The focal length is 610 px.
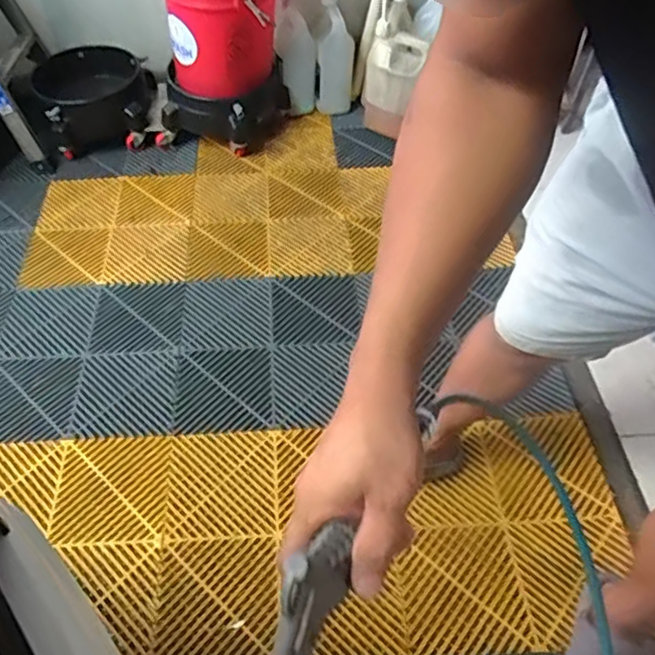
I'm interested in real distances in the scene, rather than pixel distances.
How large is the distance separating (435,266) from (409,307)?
3.1 cm

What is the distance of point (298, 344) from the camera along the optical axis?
1310 mm

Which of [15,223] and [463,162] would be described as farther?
[15,223]

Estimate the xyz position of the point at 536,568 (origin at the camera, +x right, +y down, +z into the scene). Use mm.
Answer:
(346, 399, 1056)

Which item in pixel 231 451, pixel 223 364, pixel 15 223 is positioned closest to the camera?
pixel 231 451

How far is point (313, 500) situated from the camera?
356 mm

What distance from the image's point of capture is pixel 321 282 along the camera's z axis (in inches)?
56.12

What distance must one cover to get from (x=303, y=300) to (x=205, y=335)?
0.24 m

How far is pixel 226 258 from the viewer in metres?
1.45

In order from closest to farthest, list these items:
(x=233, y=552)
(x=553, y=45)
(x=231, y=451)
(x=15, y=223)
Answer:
1. (x=553, y=45)
2. (x=233, y=552)
3. (x=231, y=451)
4. (x=15, y=223)

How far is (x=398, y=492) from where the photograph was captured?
35.3cm

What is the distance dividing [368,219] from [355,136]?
0.35m

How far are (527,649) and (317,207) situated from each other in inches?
41.32

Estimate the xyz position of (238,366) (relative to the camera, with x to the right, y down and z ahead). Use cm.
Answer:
(-18.7, 8.0, 127.4)

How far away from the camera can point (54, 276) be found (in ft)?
4.64

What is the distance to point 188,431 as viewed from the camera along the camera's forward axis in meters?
1.18

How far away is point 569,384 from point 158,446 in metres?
0.81

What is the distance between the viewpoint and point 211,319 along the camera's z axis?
1.33m

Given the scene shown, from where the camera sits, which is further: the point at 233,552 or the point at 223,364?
the point at 223,364

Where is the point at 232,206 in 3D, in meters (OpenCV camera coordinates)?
(-0.246, -0.316, 1.554)

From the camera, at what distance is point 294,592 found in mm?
332

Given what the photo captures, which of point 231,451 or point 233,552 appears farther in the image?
point 231,451

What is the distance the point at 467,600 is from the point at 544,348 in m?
0.49
